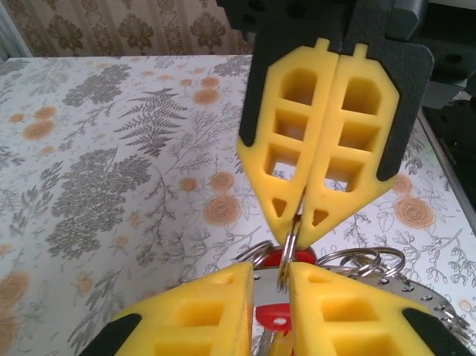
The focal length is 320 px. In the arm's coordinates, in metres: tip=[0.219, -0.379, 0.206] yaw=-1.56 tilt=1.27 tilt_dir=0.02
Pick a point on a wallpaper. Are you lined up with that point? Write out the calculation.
Wallpaper: at (128, 200)
Going straight down, the gripper lands at: (273, 298)
Gap right in the picture ≈ -0.164 m
Gap up in the picture ≈ 0.183 m
Picture right, in the arm's axes = (cos(yaw), sin(yaw)) = (cos(-1.56), sin(-1.56)) = (0.011, -1.000)
Picture up, in the arm's axes = (-sin(yaw), cos(yaw)) = (1.000, 0.011)
Move = gap right · picture right + gap up · picture up = -0.164 · (0.011, -1.000) + 0.183 · (1.000, 0.011) = (0.181, 0.166) m
Target = tip + move = (0.219, -0.379) + (0.181, 0.166) = (0.400, -0.213) m
Distance to move = √(0.181² + 0.166²) = 0.246 m
Lined up (within 0.02 m)? 0.246 ≥ 0.02, so no
